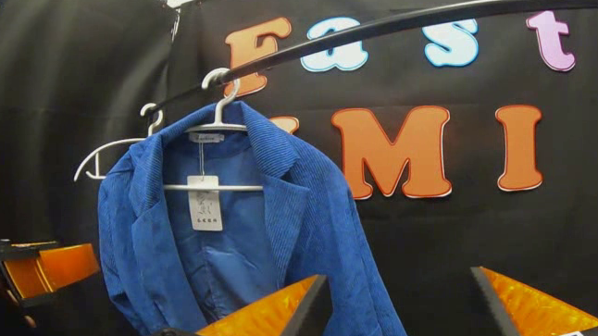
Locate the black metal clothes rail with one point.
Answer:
[445,13]

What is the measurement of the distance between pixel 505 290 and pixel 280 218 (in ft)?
1.063

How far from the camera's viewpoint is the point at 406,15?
217mm

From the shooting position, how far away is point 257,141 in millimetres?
430

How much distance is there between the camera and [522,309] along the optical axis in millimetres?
79

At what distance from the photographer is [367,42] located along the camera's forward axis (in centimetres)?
94.5

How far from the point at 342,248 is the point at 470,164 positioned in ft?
2.049

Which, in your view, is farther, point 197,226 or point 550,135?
point 550,135

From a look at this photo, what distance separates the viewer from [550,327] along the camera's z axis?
0.061 m

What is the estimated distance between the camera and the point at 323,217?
0.450 metres

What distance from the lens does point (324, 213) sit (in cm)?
44.9

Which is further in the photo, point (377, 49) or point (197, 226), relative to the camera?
point (377, 49)

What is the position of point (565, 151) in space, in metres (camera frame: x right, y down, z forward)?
(0.857, -0.050, 0.677)

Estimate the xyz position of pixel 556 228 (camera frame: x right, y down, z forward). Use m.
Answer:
(0.829, 0.257, 0.689)

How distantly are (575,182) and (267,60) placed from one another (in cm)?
101.5

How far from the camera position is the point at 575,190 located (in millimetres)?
661

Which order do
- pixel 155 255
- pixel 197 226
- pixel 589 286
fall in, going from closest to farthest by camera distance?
pixel 155 255 < pixel 197 226 < pixel 589 286

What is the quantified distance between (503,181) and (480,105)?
0.968 feet
